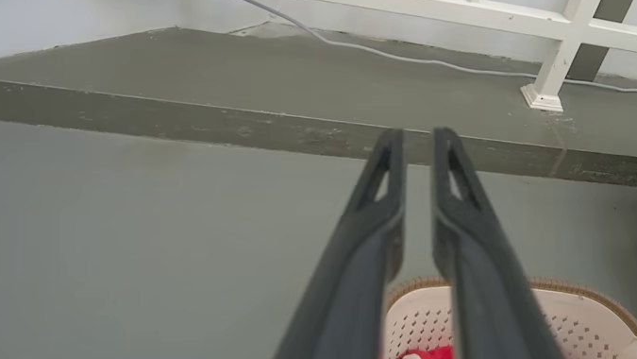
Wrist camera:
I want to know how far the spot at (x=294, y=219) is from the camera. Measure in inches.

about 26.8 in

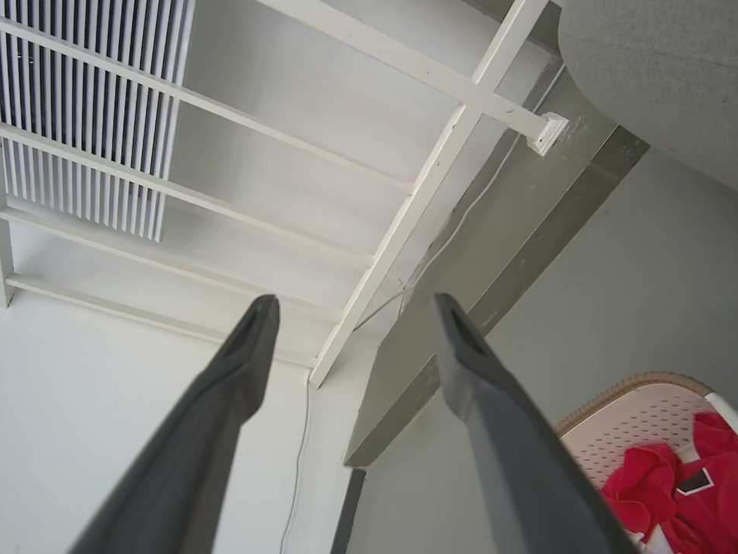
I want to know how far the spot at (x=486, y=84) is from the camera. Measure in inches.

about 25.5 in

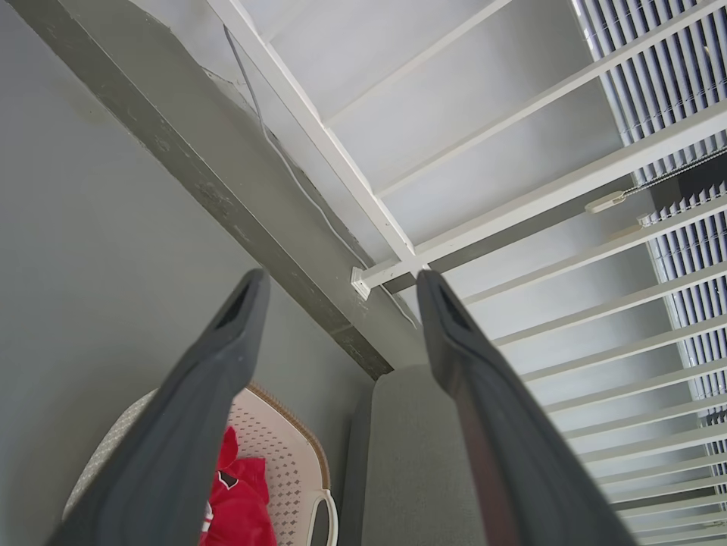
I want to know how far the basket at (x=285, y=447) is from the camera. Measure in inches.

about 20.9 in

